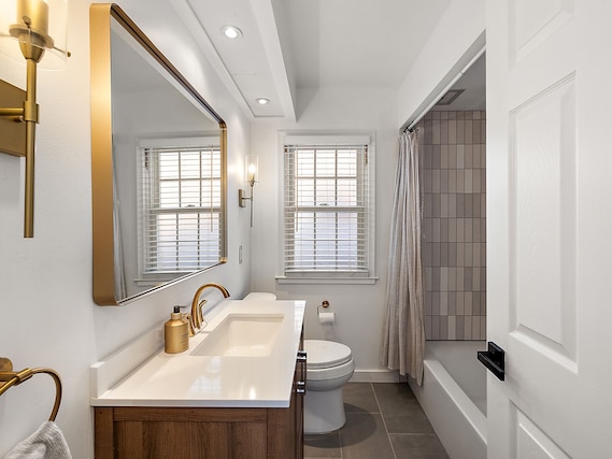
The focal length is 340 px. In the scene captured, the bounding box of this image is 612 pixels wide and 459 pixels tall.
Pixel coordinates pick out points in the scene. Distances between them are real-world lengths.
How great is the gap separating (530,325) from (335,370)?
146cm

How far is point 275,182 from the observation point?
2923mm

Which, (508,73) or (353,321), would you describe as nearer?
(508,73)

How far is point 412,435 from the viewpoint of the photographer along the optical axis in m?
2.14

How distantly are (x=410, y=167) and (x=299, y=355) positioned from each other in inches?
72.0

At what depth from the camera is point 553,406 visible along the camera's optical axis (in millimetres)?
752

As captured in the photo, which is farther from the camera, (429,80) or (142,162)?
(429,80)

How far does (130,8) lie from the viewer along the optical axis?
1.09 m

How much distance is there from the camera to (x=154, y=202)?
4.14ft

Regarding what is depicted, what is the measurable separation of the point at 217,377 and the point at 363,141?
2304 mm

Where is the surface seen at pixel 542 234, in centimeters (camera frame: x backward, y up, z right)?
(-80, -1, 58)

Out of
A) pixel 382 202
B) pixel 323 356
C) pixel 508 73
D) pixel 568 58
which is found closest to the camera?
pixel 568 58

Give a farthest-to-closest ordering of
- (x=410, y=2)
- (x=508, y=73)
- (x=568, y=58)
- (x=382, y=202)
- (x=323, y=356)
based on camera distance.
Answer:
1. (x=382, y=202)
2. (x=323, y=356)
3. (x=410, y=2)
4. (x=508, y=73)
5. (x=568, y=58)

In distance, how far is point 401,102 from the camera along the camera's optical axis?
274 cm

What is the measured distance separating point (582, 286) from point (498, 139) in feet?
1.71

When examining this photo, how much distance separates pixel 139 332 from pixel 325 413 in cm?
149

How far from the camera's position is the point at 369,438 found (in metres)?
2.12

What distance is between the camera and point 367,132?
9.37 feet

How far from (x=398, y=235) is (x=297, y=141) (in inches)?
45.8

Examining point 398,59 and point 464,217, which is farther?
point 464,217

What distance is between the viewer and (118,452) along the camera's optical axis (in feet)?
3.00

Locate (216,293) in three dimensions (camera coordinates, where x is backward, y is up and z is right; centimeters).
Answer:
(-199, -38, -52)

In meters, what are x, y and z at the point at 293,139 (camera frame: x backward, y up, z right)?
(-2.90, 0.77, -0.11)
